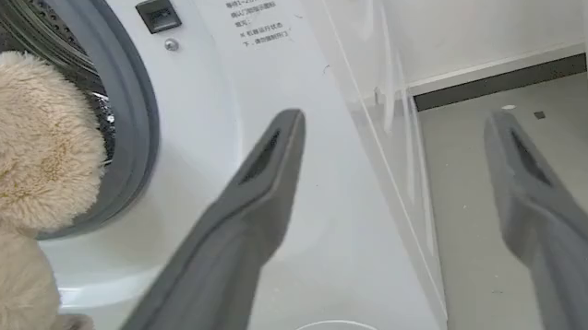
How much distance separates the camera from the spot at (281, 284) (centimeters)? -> The depth is 46.2 cm.
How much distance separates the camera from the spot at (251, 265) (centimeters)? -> The depth is 8.2 cm.
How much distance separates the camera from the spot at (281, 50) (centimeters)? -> The depth is 29.3 cm.
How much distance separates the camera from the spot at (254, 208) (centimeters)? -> The depth is 8.5 cm.
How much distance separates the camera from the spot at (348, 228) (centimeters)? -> The depth is 39.9 cm.
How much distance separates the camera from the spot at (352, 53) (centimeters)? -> The depth is 37.7 cm.
